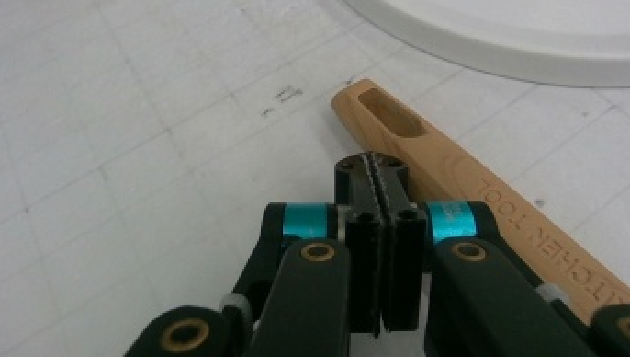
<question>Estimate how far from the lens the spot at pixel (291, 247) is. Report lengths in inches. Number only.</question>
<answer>2.7</answer>
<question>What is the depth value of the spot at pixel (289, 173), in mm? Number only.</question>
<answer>120</answer>
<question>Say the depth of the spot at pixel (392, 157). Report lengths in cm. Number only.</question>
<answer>9.4</answer>
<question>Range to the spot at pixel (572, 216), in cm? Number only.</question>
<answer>10.4</answer>
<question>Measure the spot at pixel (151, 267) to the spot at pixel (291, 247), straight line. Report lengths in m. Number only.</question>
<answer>0.061</answer>
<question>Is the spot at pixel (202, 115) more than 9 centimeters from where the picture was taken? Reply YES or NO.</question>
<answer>YES</answer>
